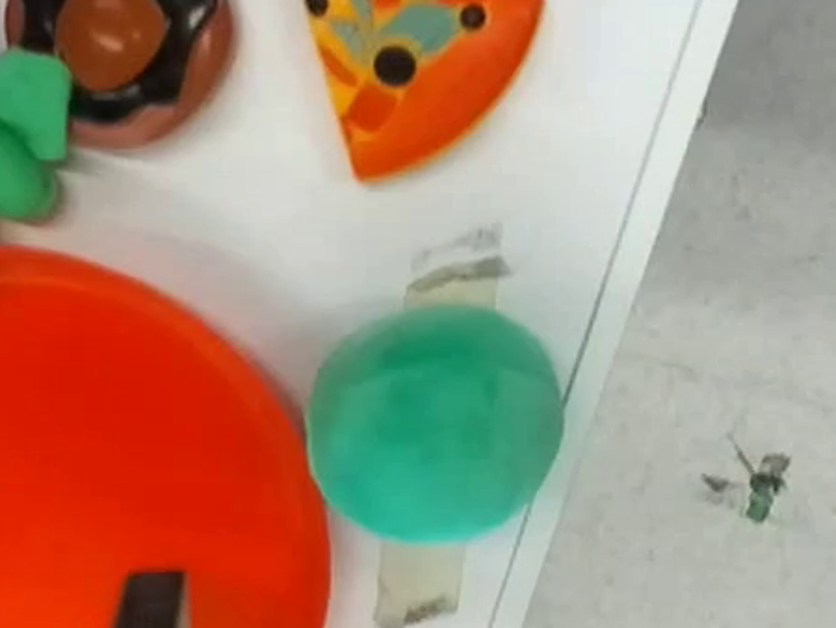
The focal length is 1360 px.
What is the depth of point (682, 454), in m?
1.251
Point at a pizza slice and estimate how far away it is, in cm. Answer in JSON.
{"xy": [409, 45], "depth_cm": 34.4}
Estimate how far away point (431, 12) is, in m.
0.341
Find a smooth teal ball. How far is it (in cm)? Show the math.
Pixel: (439, 424)
Opposite edges: (307, 425), (563, 425)
Size in the image = 563 - 307 = 256 px
Physical size: about 6.6 cm
Depth = focal length * physical size / size in the image = 1360 * 6.6 / 256 = 35.1 cm
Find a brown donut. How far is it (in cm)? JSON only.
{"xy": [121, 28], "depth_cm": 34.6}
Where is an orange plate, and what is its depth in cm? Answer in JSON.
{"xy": [25, 471], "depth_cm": 41.5}
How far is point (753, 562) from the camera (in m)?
1.280
